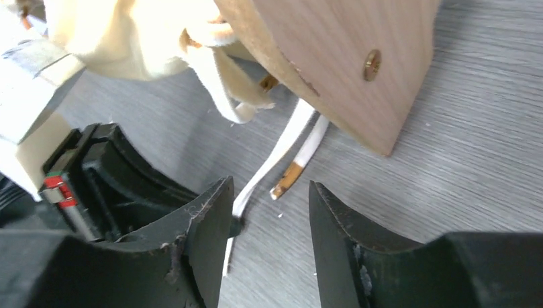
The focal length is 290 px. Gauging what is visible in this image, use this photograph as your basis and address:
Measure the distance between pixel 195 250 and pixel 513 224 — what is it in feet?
0.559

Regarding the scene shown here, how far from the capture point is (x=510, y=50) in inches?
6.65

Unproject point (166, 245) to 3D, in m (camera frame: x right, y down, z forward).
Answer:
(-0.024, 0.021, 0.066)

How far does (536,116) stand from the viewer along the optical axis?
0.517ft

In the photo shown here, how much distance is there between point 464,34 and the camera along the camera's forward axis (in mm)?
183

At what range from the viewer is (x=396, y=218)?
18.5cm

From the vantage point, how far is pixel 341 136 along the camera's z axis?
214 mm

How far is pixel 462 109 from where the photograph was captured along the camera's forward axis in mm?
176

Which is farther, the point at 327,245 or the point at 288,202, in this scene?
the point at 288,202

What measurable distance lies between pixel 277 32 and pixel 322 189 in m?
0.075

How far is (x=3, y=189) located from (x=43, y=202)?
0.037 m

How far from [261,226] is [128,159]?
11.1 cm

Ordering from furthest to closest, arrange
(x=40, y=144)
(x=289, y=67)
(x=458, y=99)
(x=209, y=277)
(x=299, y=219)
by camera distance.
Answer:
(x=299, y=219) > (x=458, y=99) > (x=40, y=144) > (x=209, y=277) > (x=289, y=67)

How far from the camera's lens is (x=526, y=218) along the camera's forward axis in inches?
6.01

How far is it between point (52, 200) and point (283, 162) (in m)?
0.151

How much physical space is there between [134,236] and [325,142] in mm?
164

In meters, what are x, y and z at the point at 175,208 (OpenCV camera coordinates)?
(-0.066, 0.037, 0.200)

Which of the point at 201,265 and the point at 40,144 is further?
the point at 40,144

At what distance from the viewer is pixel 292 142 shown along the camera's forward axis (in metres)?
0.218

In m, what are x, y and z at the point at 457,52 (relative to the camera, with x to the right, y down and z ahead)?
(0.120, -0.065, 0.183)

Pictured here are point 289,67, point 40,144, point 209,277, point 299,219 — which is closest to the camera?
point 289,67

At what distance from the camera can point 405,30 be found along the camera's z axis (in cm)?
13.4

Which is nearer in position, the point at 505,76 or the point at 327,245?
the point at 327,245
